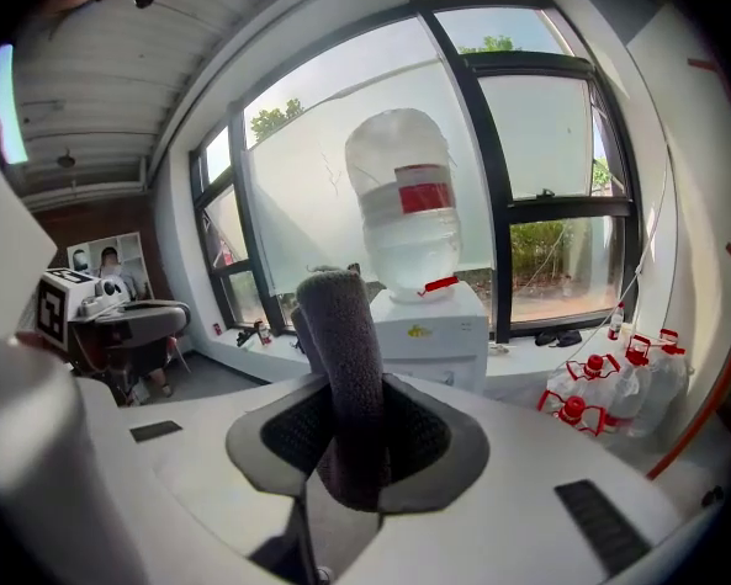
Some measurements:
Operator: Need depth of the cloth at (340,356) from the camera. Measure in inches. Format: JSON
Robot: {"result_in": 3.4}
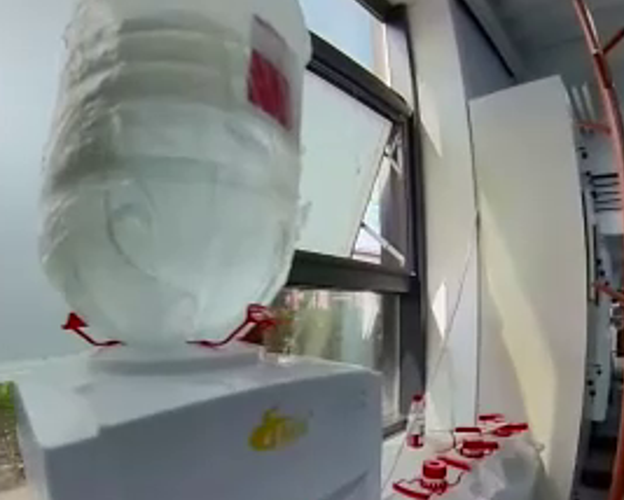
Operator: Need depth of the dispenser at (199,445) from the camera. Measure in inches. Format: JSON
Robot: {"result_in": 6.9}
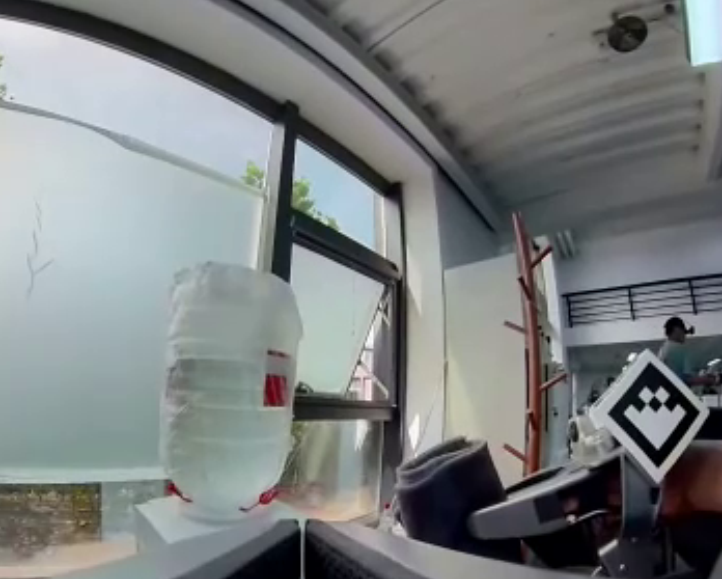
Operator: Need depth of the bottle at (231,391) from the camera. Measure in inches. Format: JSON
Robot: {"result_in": 18.1}
